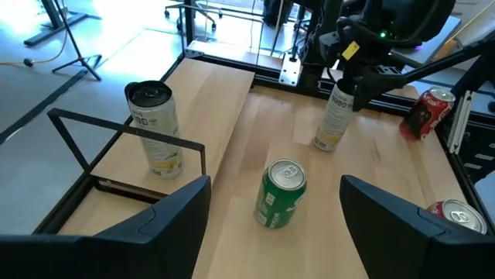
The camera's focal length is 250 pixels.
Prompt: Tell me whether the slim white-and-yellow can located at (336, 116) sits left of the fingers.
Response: No

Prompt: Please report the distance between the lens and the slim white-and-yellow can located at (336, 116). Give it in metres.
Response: 0.483

